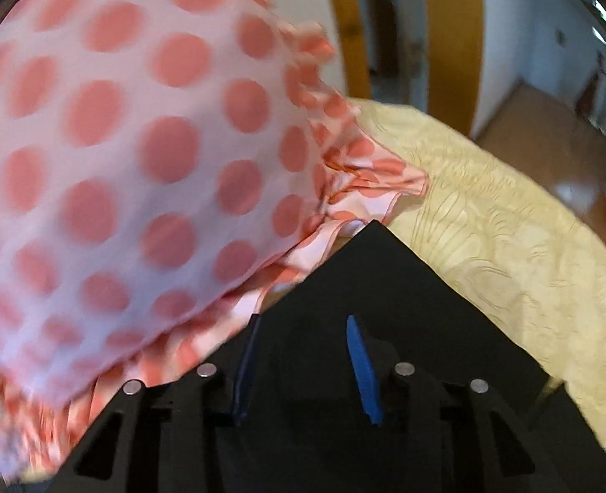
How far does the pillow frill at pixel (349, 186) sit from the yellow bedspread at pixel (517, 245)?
approximately 14.0 cm
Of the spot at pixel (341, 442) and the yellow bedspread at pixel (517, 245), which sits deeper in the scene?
the yellow bedspread at pixel (517, 245)
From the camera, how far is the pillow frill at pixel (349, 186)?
approximately 19.1 cm
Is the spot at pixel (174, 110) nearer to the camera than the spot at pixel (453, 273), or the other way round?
the spot at pixel (174, 110)
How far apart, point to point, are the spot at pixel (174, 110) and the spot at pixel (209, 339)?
approximately 13.6 cm
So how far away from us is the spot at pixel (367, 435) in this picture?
approximately 10.4 cm
